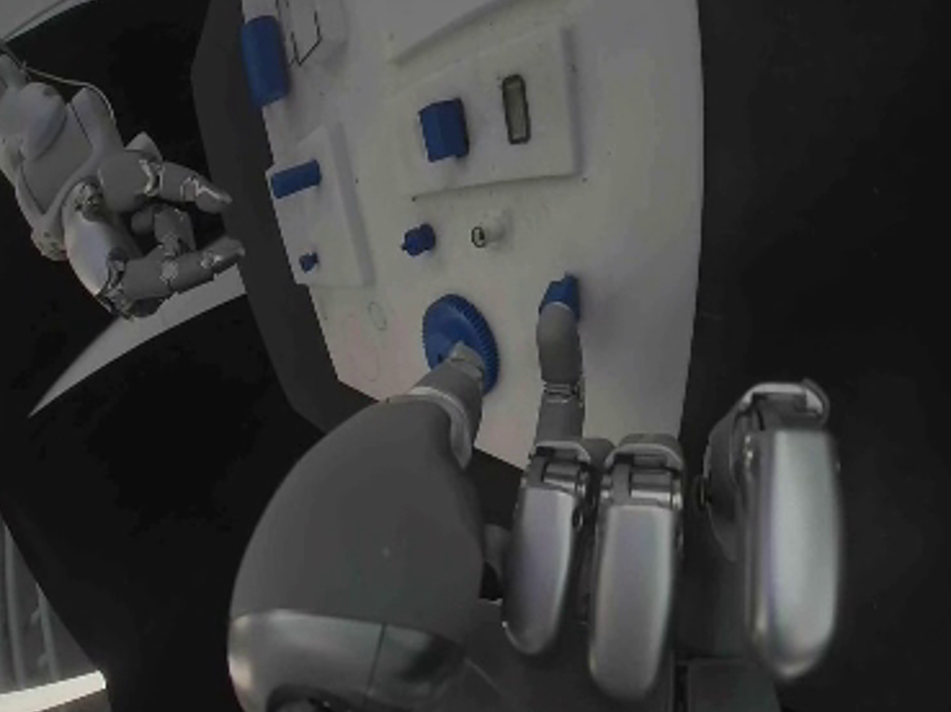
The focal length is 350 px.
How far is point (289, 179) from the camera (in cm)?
20.9
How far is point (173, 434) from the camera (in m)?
1.053
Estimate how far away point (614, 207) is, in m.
0.130
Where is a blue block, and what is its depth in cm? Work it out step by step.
Location: (444, 125)
Opposite edges: (439, 101), (448, 155)
Size in pixels = sqrt((448 - 439)**2 + (155 - 101)**2) = 55 px
Physical size ~ 2.0 cm
Depth = focal length * physical size / size in pixels = 350 * 2.0 / 55 = 12.7 cm
